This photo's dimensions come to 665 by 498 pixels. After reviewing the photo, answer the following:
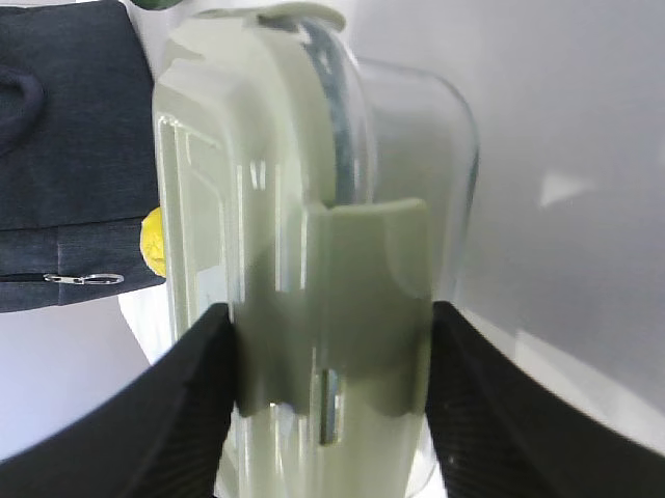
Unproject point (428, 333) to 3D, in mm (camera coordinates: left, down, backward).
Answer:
(-19, 22, -106)

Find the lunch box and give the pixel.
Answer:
(313,208)

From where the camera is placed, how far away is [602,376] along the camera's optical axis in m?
0.107

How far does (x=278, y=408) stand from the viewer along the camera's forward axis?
107 millimetres

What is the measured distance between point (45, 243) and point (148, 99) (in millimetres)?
131

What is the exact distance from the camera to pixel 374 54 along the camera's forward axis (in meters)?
0.155

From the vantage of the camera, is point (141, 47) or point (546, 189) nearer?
point (546, 189)

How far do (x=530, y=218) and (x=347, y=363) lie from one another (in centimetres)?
5.4

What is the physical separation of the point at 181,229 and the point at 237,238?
60 mm

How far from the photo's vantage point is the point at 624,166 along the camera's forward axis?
9.6 cm

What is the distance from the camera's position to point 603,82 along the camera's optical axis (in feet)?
0.319

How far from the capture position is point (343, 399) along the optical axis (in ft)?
0.324

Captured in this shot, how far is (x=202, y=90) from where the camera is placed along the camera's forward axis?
112 millimetres

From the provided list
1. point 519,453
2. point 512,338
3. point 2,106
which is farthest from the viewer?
point 2,106

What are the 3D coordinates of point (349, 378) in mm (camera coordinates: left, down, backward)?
(-3, 28, -98)

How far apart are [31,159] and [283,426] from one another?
306 mm

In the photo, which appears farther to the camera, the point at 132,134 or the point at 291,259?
the point at 132,134

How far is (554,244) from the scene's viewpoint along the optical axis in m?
0.112
